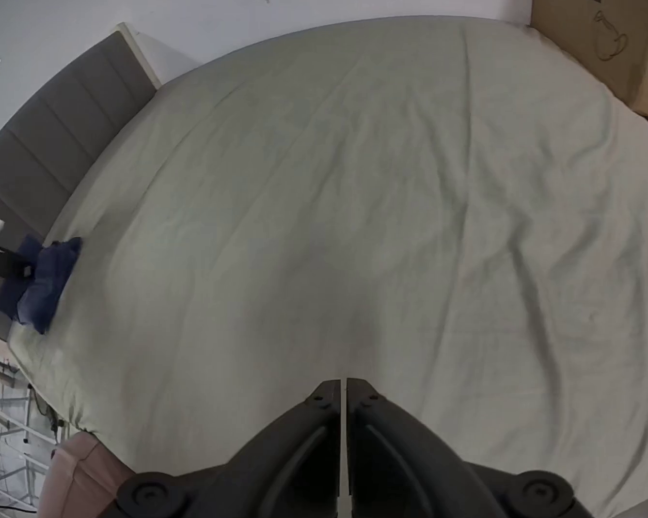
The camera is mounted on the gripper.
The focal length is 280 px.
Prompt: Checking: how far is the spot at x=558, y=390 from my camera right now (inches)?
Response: About 5.4 in.

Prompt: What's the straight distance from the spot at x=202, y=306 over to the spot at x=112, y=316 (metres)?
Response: About 0.159 m.

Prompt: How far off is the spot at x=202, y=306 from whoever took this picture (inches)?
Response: About 10.0 in.

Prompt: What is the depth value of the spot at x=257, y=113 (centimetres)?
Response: About 42.7 cm.

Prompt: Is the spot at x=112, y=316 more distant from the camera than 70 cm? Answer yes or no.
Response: No.

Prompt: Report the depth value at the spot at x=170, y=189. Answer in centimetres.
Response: About 37.9 cm.

